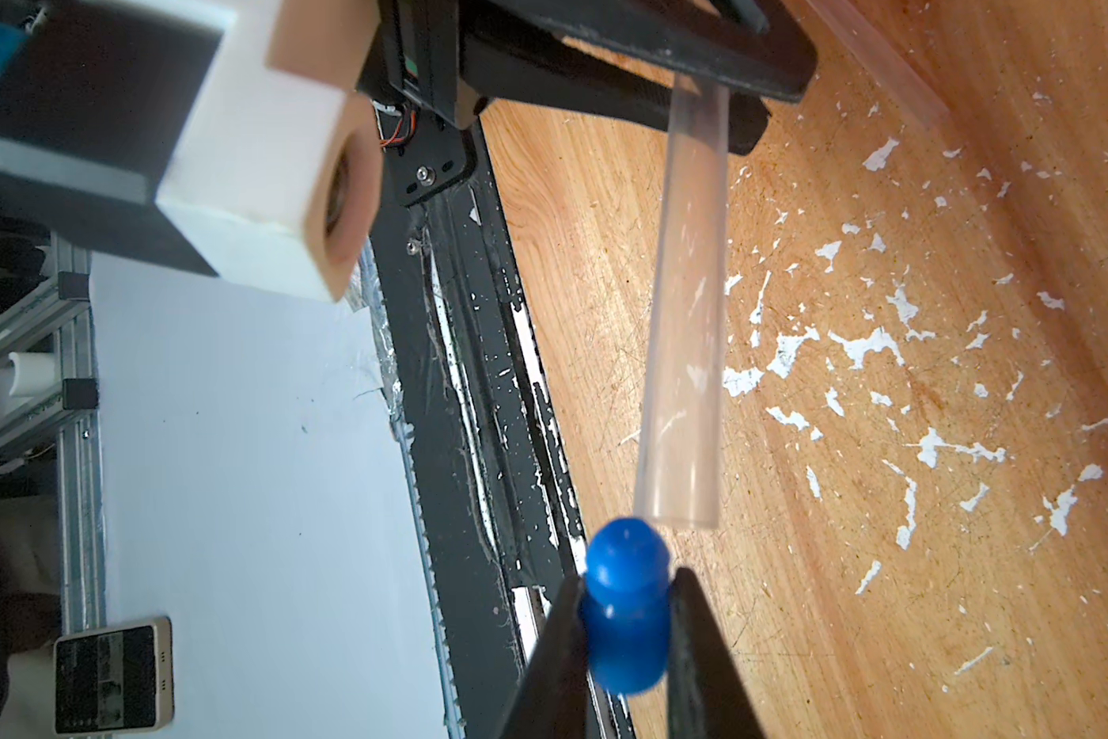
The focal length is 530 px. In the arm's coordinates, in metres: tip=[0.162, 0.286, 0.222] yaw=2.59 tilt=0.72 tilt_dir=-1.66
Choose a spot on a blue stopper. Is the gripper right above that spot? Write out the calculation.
Blue stopper: at (627, 610)
Where the gripper would land: (633, 600)
Gap right in the image: about 0.004 m
Gap up in the image: about 0.003 m
Image right, in the arm's axes = (cos(yaw), sin(yaw)) = (cos(2.59), sin(2.59)) = (-0.852, 0.524)
Image up, in the arm's axes = (-sin(yaw), cos(yaw)) = (-0.524, -0.852)
Move = gap right * image right + gap up * image up = 0.004 * (-0.852, 0.524) + 0.003 * (-0.524, -0.852) = (-0.005, 0.000) m
Goal = tip + move = (0.162, 0.286) + (-0.005, 0.000) = (0.157, 0.286) m
Length of the move = sqrt((-0.005)^2 + 0.000^2) = 0.005 m
Lined up (within 0.02 m)? 0.005 < 0.02, so yes
